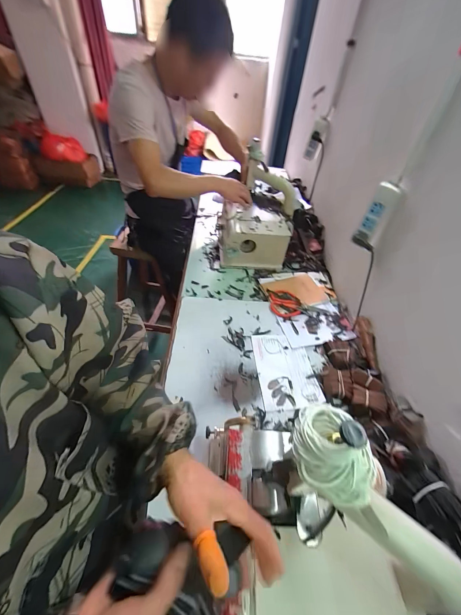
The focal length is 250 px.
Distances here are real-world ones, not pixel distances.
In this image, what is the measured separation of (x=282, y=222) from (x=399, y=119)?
687mm

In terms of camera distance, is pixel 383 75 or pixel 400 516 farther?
pixel 383 75

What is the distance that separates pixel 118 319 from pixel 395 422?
58.1cm

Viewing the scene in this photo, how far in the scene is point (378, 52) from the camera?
78.6 centimetres

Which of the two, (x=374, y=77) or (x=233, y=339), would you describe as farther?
(x=374, y=77)

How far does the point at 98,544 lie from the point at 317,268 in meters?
0.94

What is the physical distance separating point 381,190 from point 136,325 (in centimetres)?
62.6

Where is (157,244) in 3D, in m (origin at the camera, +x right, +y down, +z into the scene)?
(-0.312, -0.272, 1.078)

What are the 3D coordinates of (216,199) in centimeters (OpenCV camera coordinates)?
(-7.3, -57.1, 130.7)

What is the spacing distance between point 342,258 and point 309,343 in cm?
40.9

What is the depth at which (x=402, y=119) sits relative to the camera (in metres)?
1.01

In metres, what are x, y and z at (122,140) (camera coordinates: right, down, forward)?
(-0.325, -0.508, 0.751)

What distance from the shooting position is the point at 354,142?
113.4 cm

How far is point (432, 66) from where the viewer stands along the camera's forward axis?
2.565 ft

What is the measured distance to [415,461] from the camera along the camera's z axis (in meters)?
0.46

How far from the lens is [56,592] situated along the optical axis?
0.24 m

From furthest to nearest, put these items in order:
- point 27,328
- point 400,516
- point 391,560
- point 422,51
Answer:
point 422,51 → point 391,560 → point 400,516 → point 27,328

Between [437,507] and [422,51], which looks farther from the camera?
[422,51]

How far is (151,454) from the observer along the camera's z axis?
0.29m

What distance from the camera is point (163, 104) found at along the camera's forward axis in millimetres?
759

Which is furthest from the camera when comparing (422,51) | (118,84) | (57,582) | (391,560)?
(422,51)

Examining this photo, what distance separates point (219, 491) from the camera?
0.28 m

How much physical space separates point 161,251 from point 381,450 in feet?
3.24
